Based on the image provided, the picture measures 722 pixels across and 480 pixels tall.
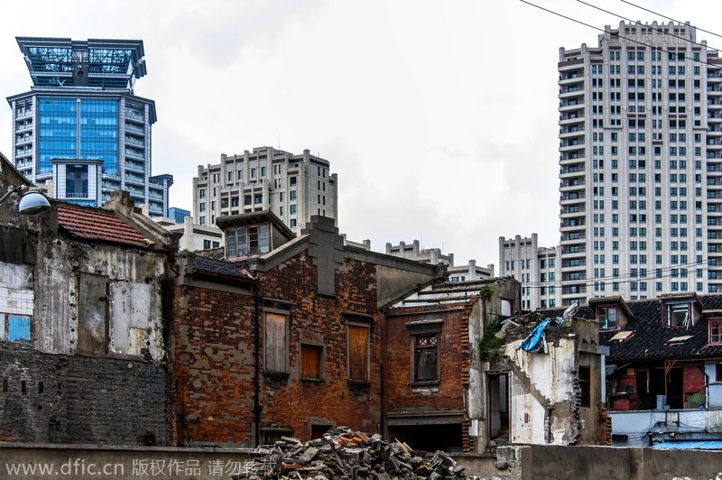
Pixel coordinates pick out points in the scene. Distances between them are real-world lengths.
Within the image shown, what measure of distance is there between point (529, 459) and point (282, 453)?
5491 mm

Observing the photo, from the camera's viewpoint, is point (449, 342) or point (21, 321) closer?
point (21, 321)

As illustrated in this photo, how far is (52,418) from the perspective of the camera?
29578 millimetres

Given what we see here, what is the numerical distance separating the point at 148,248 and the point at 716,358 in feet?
93.2

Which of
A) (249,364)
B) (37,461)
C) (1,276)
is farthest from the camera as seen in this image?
(249,364)

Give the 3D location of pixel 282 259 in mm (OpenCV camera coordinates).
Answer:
(-2631, 646, 37219)

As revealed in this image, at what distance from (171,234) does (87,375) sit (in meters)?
5.37

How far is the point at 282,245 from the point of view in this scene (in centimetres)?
3831

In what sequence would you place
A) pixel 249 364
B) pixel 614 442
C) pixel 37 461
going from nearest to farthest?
1. pixel 37 461
2. pixel 249 364
3. pixel 614 442

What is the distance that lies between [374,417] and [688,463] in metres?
16.0

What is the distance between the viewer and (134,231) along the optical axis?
3419cm

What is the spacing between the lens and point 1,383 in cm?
2859

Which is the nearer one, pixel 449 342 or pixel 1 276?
pixel 1 276

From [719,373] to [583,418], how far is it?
14614 mm

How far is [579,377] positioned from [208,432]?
44.7 feet

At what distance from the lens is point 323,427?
3775 cm

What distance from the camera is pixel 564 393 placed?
1492 inches

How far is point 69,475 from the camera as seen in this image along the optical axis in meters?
22.7

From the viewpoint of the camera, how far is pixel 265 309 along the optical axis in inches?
1423

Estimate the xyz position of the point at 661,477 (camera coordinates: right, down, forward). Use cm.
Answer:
(666, 528, 2478)

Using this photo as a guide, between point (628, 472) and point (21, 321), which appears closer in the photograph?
point (628, 472)

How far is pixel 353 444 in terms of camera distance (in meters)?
24.6

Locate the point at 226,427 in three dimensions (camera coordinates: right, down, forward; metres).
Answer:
(-4.09, 5.72, 34.12)
